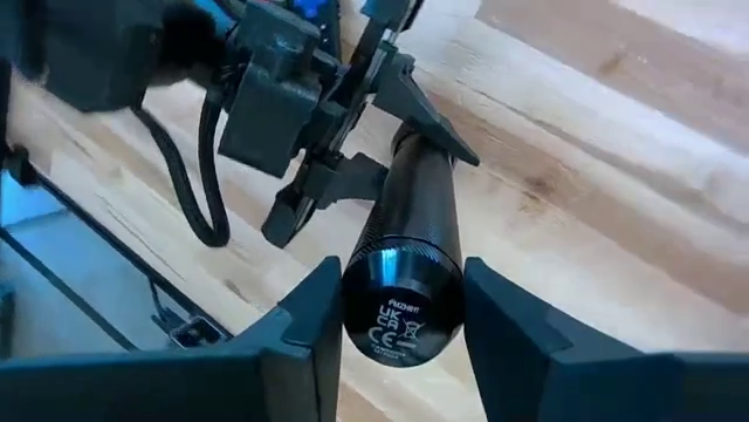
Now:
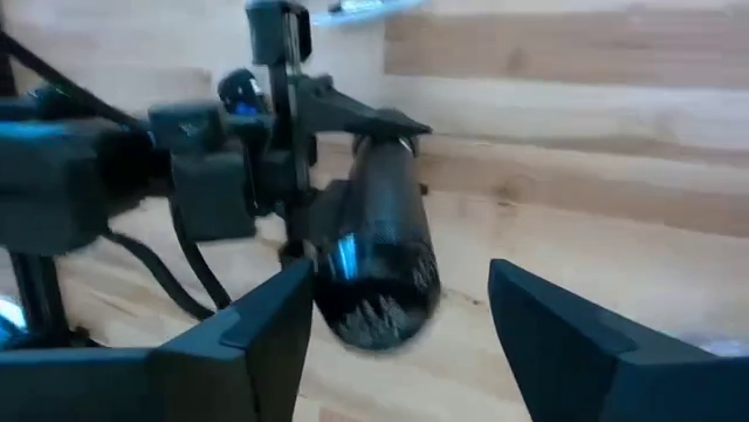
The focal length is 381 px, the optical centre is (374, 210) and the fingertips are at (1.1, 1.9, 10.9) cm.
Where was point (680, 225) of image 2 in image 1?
[678, 279]
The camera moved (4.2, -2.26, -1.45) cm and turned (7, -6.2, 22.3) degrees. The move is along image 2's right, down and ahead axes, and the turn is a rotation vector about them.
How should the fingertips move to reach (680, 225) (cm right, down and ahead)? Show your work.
Match in image 1: (678, 279)
Lens distortion: small
With the camera's turn undone = (678, 279) rotated by (-7, 6.2, -22.3) degrees = (769, 192)
Parallax in x = 769 − 680 = 89 px
Pixels from centre = 769 − 374 = 395 px
Depth = (focal length × move right − pixels from centre × move ahead) / parallax = (381 × 4.2 − 395 × (-1.45)) / 89 = (1600.2 − (-572.75)) / 89 = 2172.95 / 89 = 24.4 cm
Right of the camera ≈ 19.9 cm
Down from the camera ≈ 1.0 cm
From the fingertips = (right, down, depth) − fingertips = (19.9, 1.0, 24.4) − (1.1, 1.9, 10.9) = (18.8, -0.9, 13.5) cm
Would closing now pinch that exact spot? no
